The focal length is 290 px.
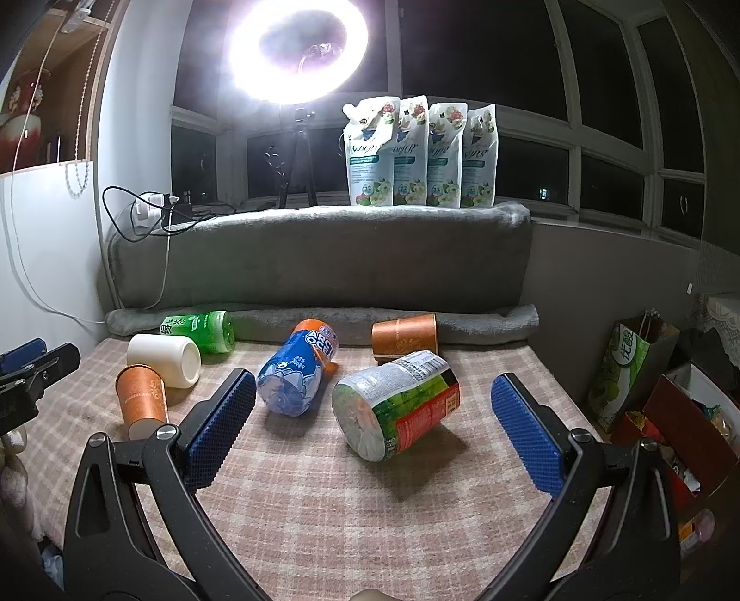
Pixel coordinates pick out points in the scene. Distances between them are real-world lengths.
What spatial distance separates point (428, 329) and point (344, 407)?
6.12 inches

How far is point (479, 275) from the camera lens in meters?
0.429

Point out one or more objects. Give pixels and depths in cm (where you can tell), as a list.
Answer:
- grey blanket roll (486,321): 40.1 cm
- labelled clear bottle (291,376)

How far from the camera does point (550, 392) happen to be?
291mm

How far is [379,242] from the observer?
0.417 meters

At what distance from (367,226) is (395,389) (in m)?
0.260

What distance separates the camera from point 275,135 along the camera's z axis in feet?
3.429

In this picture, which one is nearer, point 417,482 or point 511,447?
point 417,482

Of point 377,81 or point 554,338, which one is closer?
point 554,338

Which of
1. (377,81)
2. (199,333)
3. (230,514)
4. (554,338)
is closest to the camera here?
(230,514)

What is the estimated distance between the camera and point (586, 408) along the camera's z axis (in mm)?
530

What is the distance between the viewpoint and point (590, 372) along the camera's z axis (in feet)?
1.659

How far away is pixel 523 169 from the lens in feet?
3.484

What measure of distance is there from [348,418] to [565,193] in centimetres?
141.7

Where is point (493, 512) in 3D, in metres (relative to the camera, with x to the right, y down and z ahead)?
(0.099, 0.177, 0.163)

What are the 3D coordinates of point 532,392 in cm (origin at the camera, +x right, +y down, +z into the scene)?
(20.0, 12.4, 29.8)

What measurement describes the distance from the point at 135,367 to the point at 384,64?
1.276 meters

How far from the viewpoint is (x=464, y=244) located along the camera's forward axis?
1.355ft
